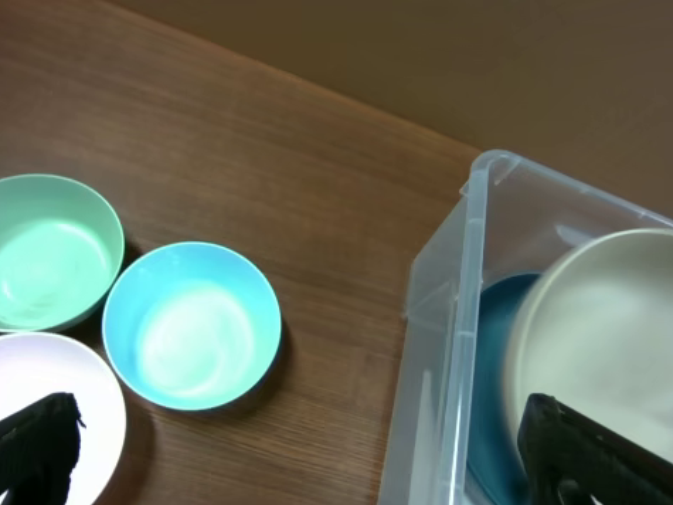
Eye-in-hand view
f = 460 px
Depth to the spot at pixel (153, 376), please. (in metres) Around 0.327 meters
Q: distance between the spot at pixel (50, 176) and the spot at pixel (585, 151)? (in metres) Around 0.524 meters
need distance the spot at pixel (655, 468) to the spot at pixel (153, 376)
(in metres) Around 0.322 meters
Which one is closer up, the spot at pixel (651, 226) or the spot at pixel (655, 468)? The spot at pixel (655, 468)
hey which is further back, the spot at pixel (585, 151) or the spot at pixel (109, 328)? The spot at pixel (585, 151)
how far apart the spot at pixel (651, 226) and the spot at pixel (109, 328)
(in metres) Around 0.408 meters
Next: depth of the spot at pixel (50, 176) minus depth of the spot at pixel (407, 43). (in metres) Around -0.132 meters
